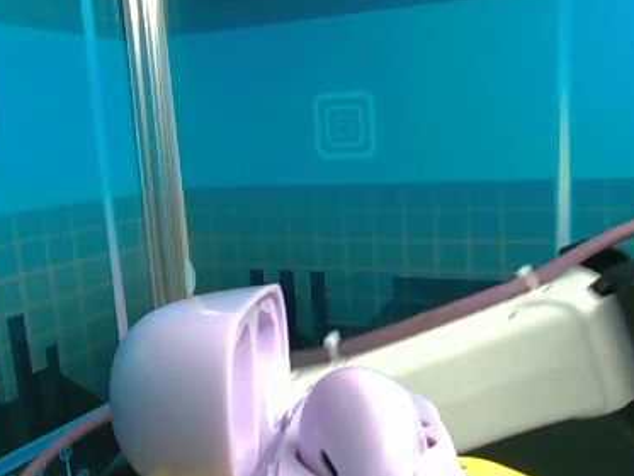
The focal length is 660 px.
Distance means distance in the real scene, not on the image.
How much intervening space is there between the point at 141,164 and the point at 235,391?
827 mm

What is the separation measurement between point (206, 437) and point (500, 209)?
0.676 meters

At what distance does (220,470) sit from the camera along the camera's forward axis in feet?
0.209

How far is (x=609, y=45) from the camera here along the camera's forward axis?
2.075 feet

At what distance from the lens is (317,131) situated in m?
0.785

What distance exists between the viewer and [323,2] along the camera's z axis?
0.754 m

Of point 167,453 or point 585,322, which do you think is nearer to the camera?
point 167,453

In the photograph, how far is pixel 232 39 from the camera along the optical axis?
81.2 cm

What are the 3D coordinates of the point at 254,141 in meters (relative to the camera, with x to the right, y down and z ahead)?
(-0.076, -0.117, 0.824)

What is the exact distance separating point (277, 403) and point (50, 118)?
0.734 m

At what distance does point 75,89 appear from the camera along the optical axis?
77.4 cm

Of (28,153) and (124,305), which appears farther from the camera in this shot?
(124,305)

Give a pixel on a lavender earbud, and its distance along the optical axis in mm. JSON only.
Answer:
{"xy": [362, 437], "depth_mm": 63}

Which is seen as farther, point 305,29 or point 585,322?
point 305,29

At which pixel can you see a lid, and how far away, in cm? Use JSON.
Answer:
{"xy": [192, 395], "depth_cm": 6.5}

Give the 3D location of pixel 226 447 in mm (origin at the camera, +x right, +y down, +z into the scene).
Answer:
(-9, 20, 63)

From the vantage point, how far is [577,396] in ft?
0.883

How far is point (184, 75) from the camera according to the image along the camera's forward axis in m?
0.850

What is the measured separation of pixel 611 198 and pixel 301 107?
0.360m
